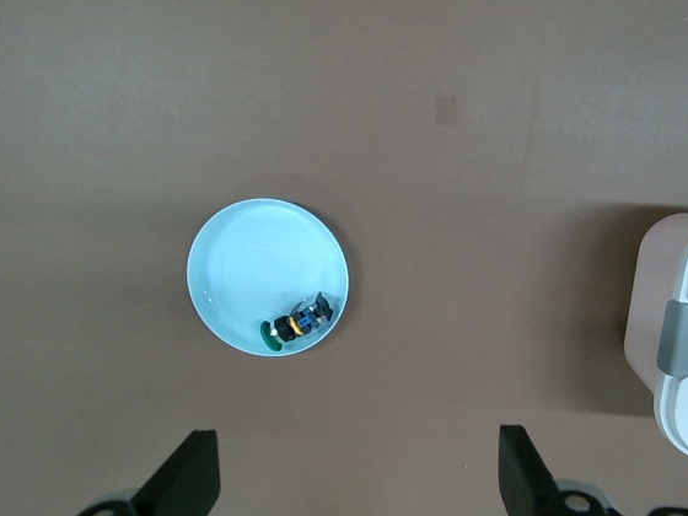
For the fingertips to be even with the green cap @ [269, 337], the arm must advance 0.37 meters.
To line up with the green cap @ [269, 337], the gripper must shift left.
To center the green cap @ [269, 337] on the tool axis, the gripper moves 0.13 meters to the left and 0.06 meters down.
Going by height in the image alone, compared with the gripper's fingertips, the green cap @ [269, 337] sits higher.
